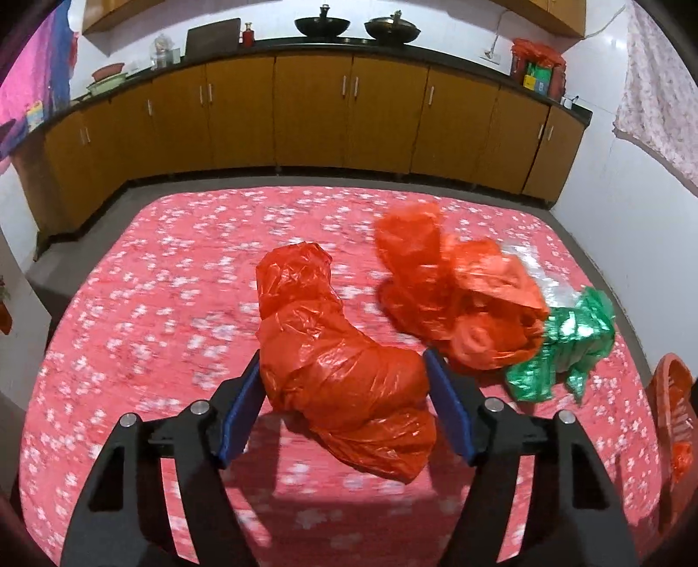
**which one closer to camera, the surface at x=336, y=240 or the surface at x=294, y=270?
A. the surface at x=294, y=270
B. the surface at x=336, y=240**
A

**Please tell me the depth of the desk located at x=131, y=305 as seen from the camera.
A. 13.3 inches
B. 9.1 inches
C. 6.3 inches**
C

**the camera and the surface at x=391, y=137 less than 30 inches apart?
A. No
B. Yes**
A

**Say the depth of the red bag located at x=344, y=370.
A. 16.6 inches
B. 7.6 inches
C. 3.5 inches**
C

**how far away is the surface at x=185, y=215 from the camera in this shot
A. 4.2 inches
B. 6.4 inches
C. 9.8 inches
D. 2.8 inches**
C

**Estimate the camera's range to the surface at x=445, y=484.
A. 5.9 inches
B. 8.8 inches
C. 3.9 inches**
C

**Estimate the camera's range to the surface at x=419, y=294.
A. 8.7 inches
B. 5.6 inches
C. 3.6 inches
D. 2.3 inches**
B

